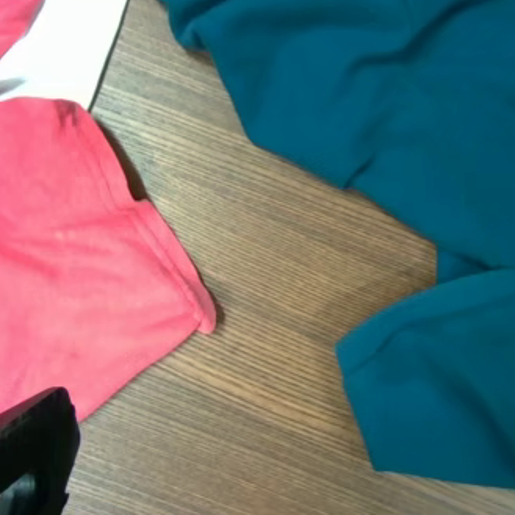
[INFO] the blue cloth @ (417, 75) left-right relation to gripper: Right
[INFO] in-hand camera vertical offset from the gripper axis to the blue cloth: Up by 2.5cm
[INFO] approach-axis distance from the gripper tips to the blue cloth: 23.7cm
